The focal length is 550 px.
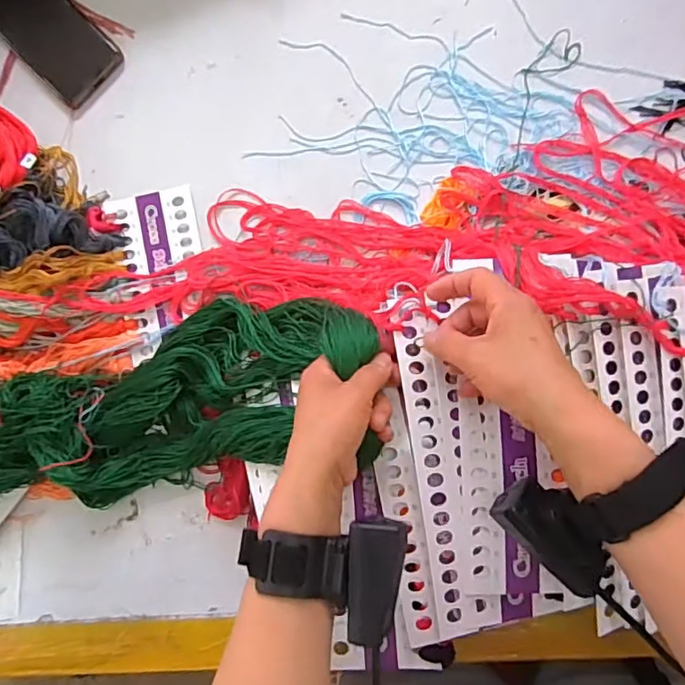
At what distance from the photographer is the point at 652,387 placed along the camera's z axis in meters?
0.383

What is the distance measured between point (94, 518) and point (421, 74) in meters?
0.520

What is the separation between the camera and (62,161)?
535mm

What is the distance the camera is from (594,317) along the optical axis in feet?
1.235

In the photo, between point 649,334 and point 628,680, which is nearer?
point 649,334

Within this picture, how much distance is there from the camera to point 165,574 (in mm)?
521

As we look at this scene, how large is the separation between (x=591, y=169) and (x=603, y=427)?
28.3 cm

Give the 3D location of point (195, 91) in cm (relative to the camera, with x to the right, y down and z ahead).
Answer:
(-14.4, -24.5, 53.1)

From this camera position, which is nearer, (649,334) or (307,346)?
(649,334)

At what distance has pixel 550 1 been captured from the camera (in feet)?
1.659

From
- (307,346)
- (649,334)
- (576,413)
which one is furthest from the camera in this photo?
(307,346)

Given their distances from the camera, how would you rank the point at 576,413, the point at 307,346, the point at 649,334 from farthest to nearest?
the point at 307,346 > the point at 649,334 > the point at 576,413

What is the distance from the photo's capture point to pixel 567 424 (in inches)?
12.32

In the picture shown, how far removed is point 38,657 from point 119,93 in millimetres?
561

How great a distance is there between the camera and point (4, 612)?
0.529 meters

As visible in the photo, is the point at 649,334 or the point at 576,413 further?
the point at 649,334

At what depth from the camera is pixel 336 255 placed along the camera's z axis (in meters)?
0.510

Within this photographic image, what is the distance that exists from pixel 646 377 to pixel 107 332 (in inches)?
17.62

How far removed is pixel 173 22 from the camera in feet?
1.784

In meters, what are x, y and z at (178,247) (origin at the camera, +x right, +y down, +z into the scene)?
(-0.158, -0.092, 0.524)

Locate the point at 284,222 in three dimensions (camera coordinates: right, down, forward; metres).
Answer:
(-0.055, -0.113, 0.514)

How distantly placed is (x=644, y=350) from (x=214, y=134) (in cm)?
41.6

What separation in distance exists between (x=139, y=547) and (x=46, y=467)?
11.8cm
